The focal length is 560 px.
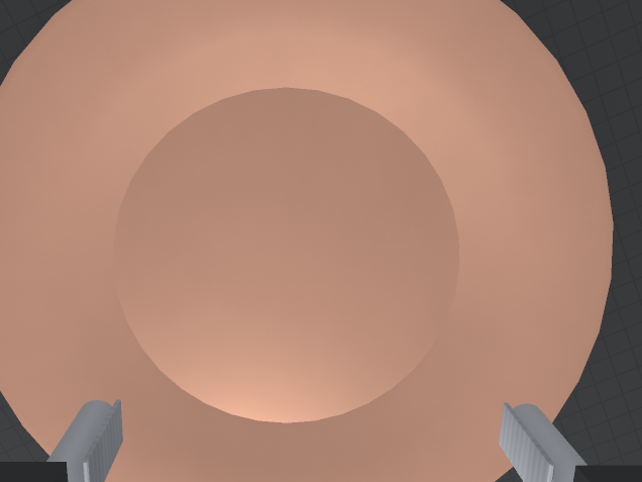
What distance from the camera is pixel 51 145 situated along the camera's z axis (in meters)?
0.212

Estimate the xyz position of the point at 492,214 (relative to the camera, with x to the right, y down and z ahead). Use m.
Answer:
(0.069, -0.011, 0.234)

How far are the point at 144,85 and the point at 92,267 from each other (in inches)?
3.09

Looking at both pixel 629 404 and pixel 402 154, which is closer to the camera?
pixel 402 154

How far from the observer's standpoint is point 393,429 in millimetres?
253

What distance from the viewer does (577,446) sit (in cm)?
27.0

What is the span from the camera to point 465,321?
246mm

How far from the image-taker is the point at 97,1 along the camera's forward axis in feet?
0.639

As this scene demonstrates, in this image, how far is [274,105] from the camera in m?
0.223

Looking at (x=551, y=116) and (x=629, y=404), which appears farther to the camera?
(x=629, y=404)

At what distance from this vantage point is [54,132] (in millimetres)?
210

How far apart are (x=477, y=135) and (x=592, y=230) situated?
0.188 feet

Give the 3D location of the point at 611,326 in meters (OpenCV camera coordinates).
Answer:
(0.128, 0.038, 0.257)

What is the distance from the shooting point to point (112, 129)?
8.54 inches

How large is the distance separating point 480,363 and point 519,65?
122mm

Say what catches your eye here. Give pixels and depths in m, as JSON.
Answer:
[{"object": "plate", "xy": [287, 235], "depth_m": 0.236}]

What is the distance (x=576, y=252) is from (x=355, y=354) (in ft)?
0.325
